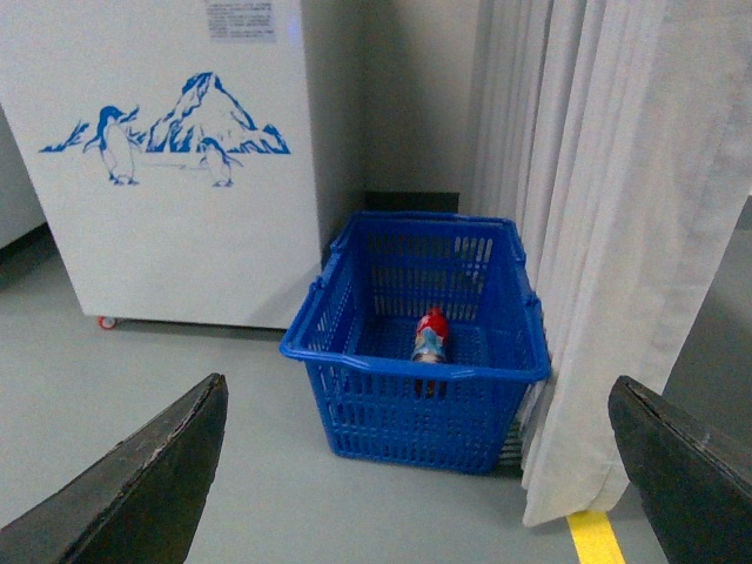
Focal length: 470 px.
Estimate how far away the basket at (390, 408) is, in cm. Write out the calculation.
Actual span ~ 32.2 cm
Opposite edges: (291, 325), (546, 352)
Span in pixels = sqrt((546 - 291)**2 + (352 - 325)**2) = 256 px
Depth = focal length * actual span / span in pixels = 470 * 32.2 / 256 = 59.1 cm
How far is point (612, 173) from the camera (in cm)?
38.4
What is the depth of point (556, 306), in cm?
53.9
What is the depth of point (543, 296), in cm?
59.7
